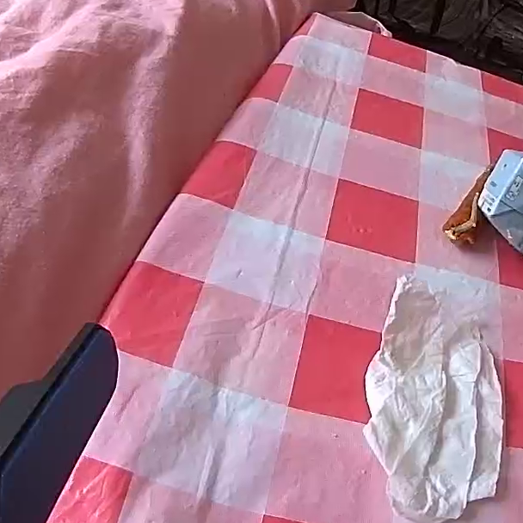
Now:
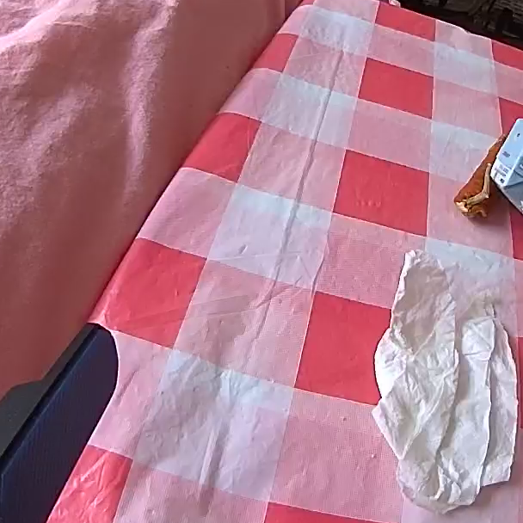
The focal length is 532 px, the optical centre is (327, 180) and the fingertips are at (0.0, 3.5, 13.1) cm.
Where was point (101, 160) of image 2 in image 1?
[103, 184]
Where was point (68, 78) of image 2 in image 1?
[71, 104]
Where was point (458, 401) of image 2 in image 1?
[445, 420]
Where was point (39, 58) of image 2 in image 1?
[43, 83]
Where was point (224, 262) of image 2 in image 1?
[221, 286]
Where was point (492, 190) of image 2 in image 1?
[479, 219]
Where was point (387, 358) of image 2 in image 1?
[377, 379]
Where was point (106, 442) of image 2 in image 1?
[107, 456]
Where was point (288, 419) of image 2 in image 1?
[282, 435]
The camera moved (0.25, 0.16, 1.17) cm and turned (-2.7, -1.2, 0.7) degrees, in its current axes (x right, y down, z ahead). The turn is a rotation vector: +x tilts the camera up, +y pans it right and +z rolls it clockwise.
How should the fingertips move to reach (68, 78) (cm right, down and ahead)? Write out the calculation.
Same point in image 1: (71, 104)
Lens distortion: too large to triangulate
Depth by eye ≈ 27.2 cm
Right of the camera ≈ -14.7 cm
Down from the camera ≈ -5.8 cm
Offset = (right, down, depth) − fingertips = (-14.7, -5.8, 27.2) − (0.0, 3.5, 13.1) = (-14.7, -9.3, 14.1) cm
Would closing now pinch that exact spot? no
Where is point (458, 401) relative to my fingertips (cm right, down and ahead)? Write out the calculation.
Same point in image 1: (445, 420)
Lens distortion: too large to triangulate
Depth by eye ≈ 22.8 cm
Right of the camera ≈ 6.1 cm
Down from the camera ≈ 10.3 cm
Offset = (right, down, depth) − fingertips = (6.1, 10.3, 22.8) − (0.0, 3.5, 13.1) = (6.1, 6.8, 9.7) cm
Would closing now pinch that exact spot? no
